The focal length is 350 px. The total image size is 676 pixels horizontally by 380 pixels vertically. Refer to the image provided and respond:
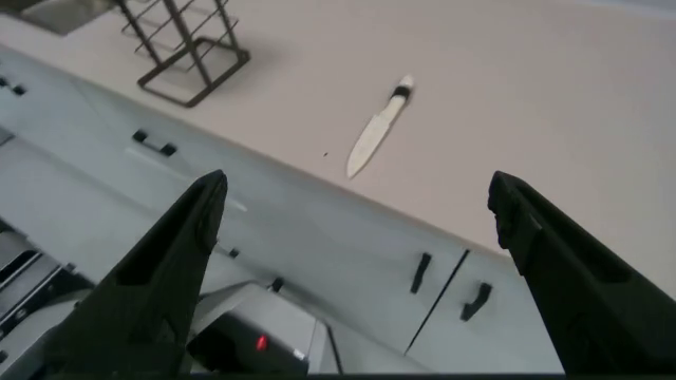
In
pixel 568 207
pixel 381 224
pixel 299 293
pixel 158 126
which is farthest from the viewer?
pixel 299 293

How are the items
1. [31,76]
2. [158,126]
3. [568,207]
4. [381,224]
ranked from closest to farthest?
[568,207]
[381,224]
[158,126]
[31,76]

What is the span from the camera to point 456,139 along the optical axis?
42.9cm

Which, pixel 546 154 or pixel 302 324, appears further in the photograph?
pixel 302 324

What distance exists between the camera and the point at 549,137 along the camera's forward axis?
0.42 metres

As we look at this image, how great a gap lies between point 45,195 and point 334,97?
4.720 ft

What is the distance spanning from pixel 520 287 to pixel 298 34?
49.8 cm

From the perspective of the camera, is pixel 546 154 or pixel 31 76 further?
pixel 31 76

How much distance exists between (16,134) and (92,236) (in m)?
0.67

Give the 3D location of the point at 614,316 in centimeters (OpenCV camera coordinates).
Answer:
(5.4, 2.4, 6.7)

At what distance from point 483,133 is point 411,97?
10.7 cm

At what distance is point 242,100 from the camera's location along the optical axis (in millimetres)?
492

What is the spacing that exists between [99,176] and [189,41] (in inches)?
41.43

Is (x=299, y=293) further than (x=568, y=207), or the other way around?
(x=299, y=293)

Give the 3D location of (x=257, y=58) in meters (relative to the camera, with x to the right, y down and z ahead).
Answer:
(-0.125, -0.210, 0.544)

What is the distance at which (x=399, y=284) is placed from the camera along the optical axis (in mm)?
581

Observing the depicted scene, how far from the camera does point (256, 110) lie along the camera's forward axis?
47.9cm

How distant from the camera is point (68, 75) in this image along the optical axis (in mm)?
567

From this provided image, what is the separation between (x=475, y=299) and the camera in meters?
0.48

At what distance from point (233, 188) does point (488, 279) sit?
449 millimetres

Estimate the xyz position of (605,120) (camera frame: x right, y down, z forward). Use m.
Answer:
(0.343, -0.089, 0.435)

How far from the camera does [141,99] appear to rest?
51.0 cm

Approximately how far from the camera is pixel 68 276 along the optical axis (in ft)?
3.92
